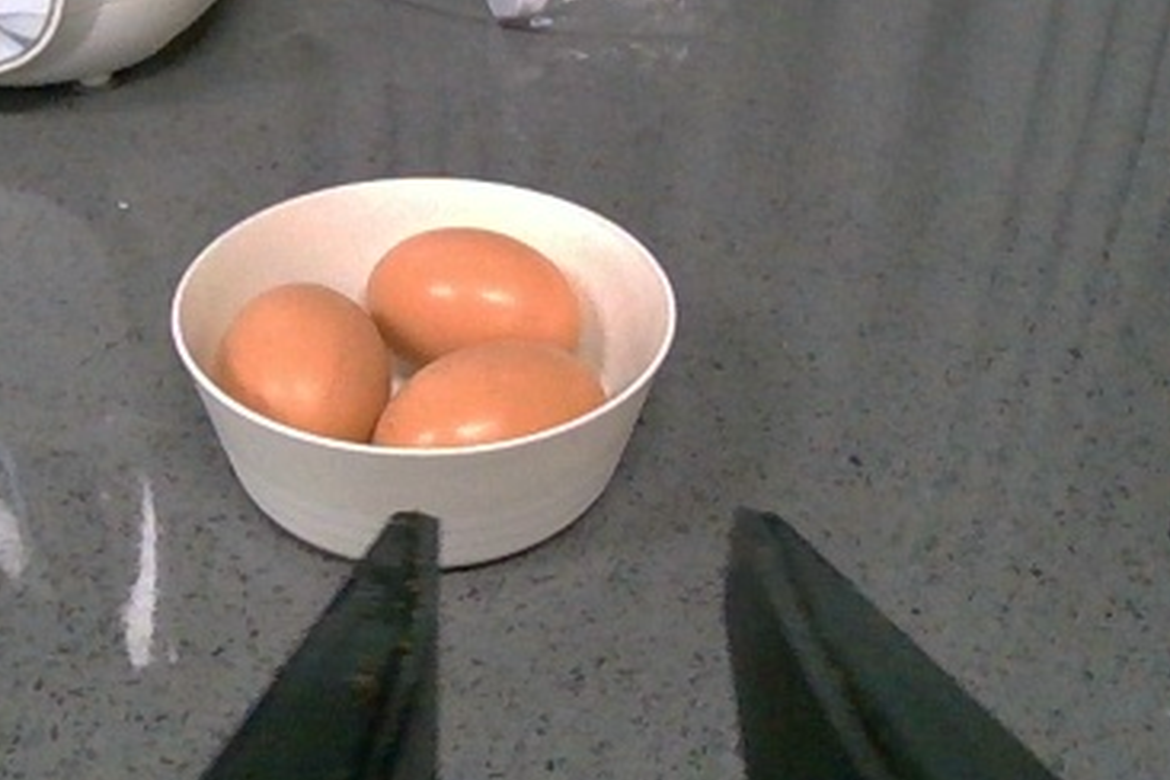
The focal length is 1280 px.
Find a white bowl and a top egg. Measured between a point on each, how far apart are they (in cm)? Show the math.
White bowl: at (497, 500), depth ≈ 27.1 cm
Top egg: at (461, 286), depth ≈ 32.6 cm
Difference in the image plane ≈ 4.5 cm
Depth difference = 32.6 - 27.1 = 5.5 cm
Total distance = sqrt(difference in the image plane^2 + depth difference^2) = sqrt(4.5^2 + 5.5^2) = 7.1 cm
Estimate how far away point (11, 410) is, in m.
0.342
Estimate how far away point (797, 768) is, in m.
0.085
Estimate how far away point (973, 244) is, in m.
0.422
